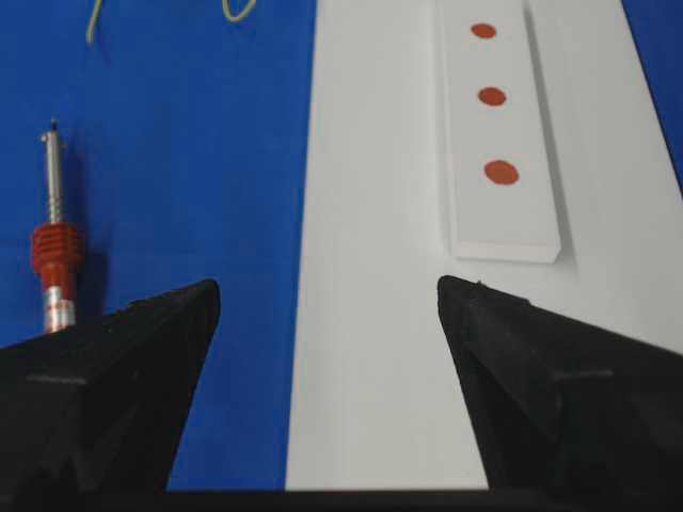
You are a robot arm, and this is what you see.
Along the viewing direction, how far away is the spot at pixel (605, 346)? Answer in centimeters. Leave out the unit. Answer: 9.8
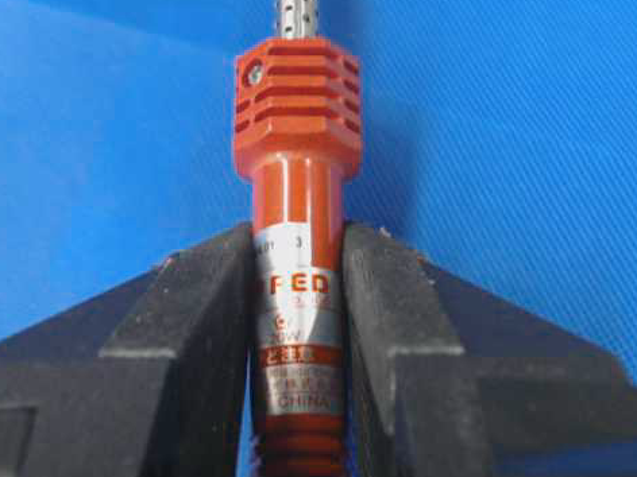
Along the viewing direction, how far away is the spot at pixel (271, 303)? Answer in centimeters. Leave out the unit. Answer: 15.0
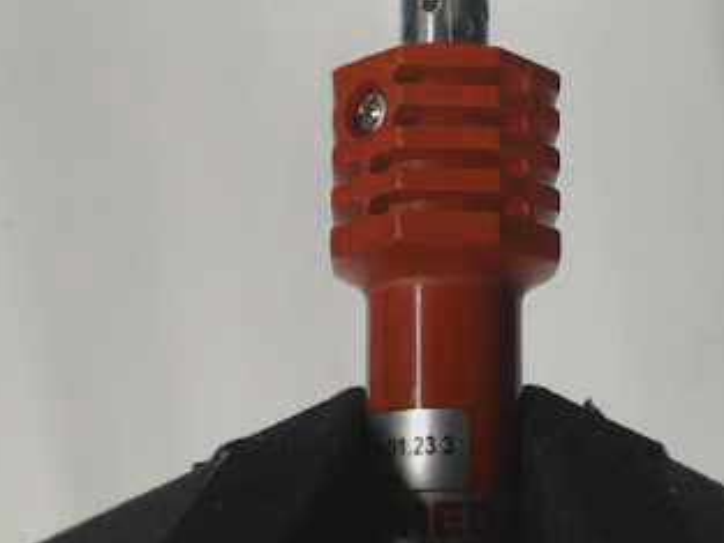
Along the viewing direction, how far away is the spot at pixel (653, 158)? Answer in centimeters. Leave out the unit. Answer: 26.9
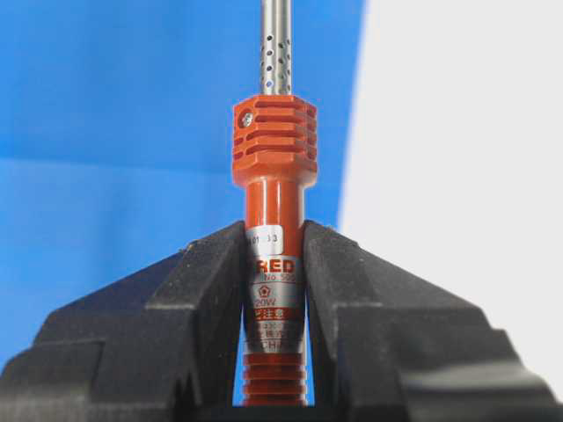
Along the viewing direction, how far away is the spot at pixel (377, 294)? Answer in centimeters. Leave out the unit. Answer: 9.0
